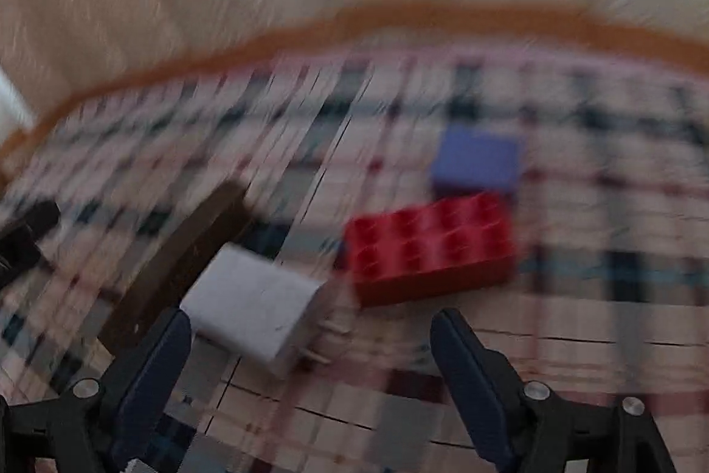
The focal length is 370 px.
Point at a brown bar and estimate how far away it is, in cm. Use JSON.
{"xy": [182, 262], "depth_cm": 15.1}
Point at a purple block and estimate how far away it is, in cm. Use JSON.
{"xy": [478, 157], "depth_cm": 15.0}
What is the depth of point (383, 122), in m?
0.217
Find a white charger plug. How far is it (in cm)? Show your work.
Pixel: (252, 310)
Opposite edges: (238, 353), (286, 268)
Size in pixels = √((286 - 238)² + (353 - 268)²) = 98 px
Physical size ≈ 3.6 cm
Distance from the camera = focal length · physical size / size in pixels = 370 · 3.6 / 98 = 13.6 cm
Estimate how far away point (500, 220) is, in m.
0.125
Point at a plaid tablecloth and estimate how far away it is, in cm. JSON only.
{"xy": [579, 341], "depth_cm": 10.2}
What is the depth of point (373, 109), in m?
0.229
